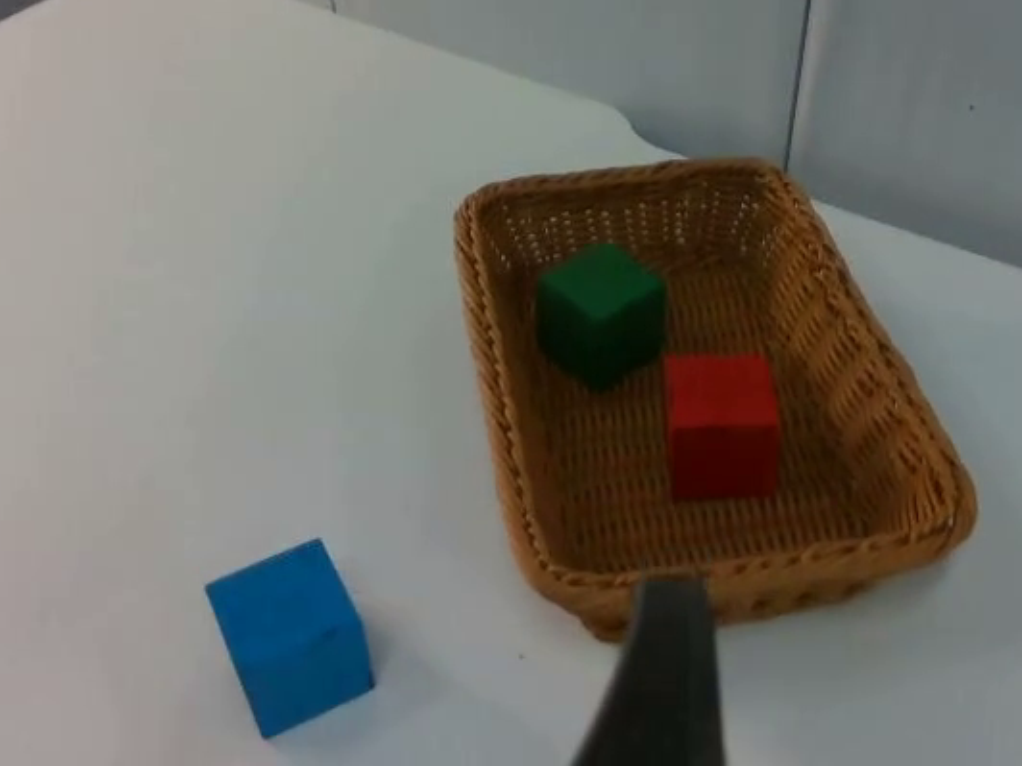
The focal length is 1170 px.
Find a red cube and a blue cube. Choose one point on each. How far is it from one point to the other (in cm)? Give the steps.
Red cube: at (723, 411), depth ≈ 52.8 cm
Blue cube: at (287, 617), depth ≈ 46.5 cm
Offset across the image ≈ 19.6 cm
Depth offset = 52.8 − 46.5 = 6.3 cm
Straight-line distance = √(offset across the image² + depth offset²) = √(19.6² + 6.3²) = 20.6 cm
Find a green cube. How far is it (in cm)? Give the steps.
Pixel: (598, 300)
Opposite edges: (568, 260), (635, 368)
Size in the image = √((635 − 568)² + (368 − 260)²) = 127 px
Physical size ≈ 6.7 cm
Distance from the camera = focal length × physical size ÷ size in the image = 1170 × 6.7 ÷ 127 = 61.7 cm
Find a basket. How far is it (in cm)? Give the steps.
Pixel: (876, 502)
Opposite edges: (489, 426), (895, 350)
Size in the image = √((895 − 489)² + (426 − 350)²) = 413 px
Physical size ≈ 19.6 cm
Distance from the camera = focal length × physical size ÷ size in the image = 1170 × 19.6 ÷ 413 = 55.5 cm
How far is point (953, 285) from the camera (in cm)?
69.3
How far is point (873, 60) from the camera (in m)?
0.705
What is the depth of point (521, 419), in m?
0.540
